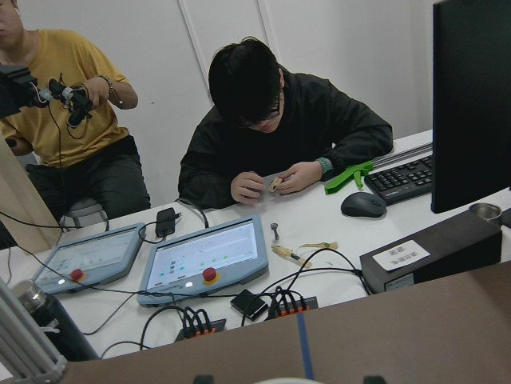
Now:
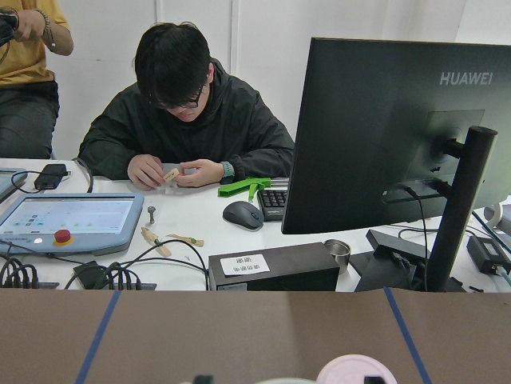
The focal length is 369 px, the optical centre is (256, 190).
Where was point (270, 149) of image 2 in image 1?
[360, 131]
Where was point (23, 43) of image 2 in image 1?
[96, 110]
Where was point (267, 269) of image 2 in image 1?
[427, 253]
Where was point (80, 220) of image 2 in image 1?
[215, 255]
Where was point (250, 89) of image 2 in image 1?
[319, 79]
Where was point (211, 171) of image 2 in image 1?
[310, 171]
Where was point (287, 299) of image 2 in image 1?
[473, 280]
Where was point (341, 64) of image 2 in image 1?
[467, 20]
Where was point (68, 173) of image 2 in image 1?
[179, 214]
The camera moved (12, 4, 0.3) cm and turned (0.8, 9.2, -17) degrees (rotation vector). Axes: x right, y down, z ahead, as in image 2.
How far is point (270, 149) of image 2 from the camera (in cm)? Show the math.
In image 1: (360, 131)
Lens distortion: small
With the camera's turn undone = (360, 131) rotated by (-0.8, -9.2, 17) degrees = (310, 161)
Disparity in x = 310 - 270 = 40 px
Pixels from centre = 310 - 256 = 54 px
Depth = (focal length · move right - pixels from centre · move ahead) / disparity = (369 · 12 - 54 · 0.3) / 40 = (4428 - 16.2) / 40 = 4411.8 / 40 = 110.3 cm
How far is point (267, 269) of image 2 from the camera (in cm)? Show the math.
In image 1: (427, 253)
Lens distortion: small
With the camera's turn undone = (427, 253) rotated by (-0.8, -9.2, 17) degrees = (336, 291)
Disparity in x = 336 - 267 = 69 px
Pixels from centre = 336 - 256 = 80 px
Depth = (focal length · move right - pixels from centre · move ahead) / disparity = (369 · 12 - 80 · 0.3) / 69 = (4428 - 24) / 69 = 4404 / 69 = 63.8 cm
